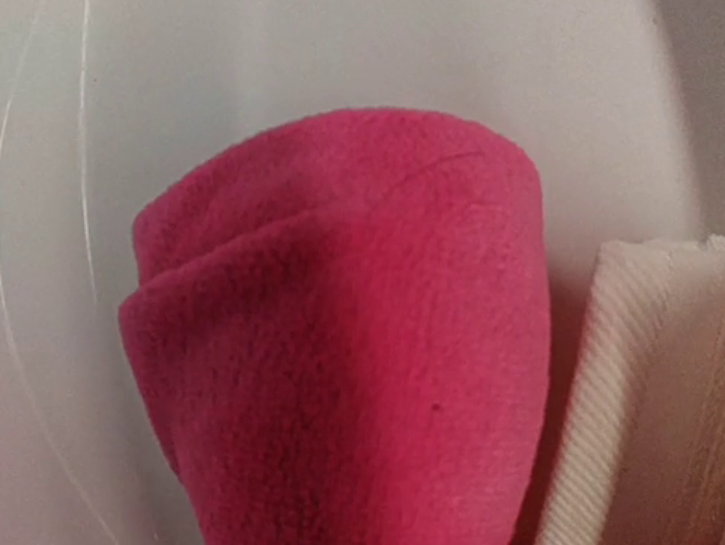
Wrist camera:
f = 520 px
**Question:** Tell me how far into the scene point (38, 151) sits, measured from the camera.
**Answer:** ~0.150 m

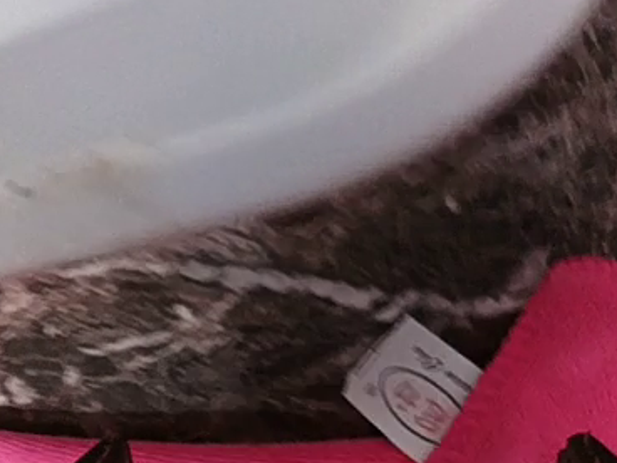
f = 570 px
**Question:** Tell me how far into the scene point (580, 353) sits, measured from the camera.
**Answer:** ~0.113 m

